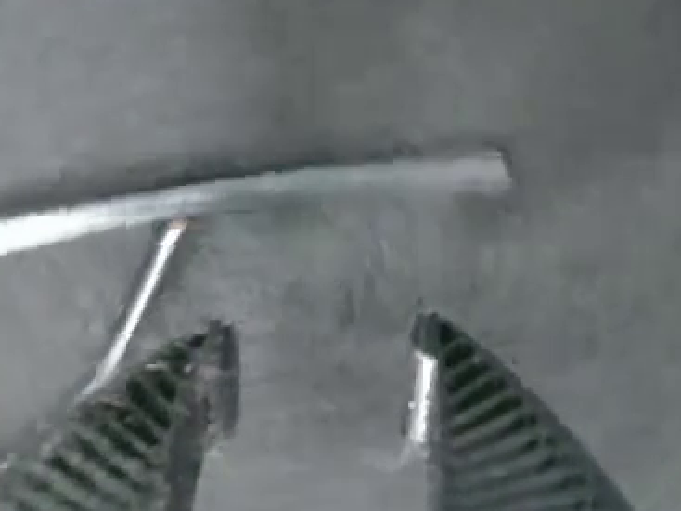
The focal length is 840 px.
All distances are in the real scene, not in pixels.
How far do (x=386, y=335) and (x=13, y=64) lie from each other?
7.6 cm

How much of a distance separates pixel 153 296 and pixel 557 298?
0.069 meters

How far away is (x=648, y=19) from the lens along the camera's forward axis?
0.385 feet

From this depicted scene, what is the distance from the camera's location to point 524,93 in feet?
0.403

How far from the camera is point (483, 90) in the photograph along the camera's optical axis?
12.2cm

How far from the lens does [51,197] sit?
5.07 inches

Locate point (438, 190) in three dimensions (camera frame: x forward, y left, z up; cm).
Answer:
(13.2, -1.5, 1.0)

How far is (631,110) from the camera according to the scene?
125mm

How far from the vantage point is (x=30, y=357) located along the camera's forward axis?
148 millimetres

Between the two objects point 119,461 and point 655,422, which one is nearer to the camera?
point 119,461

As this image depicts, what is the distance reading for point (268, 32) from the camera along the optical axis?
115 millimetres

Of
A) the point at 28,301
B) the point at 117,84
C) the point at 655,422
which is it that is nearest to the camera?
the point at 117,84

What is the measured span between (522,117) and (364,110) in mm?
23

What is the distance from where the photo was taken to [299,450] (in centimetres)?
16.6

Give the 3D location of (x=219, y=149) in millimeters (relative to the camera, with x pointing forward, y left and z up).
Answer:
(126, 18, 16)

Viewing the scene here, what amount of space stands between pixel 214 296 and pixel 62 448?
49mm

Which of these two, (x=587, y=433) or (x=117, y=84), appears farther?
(x=587, y=433)
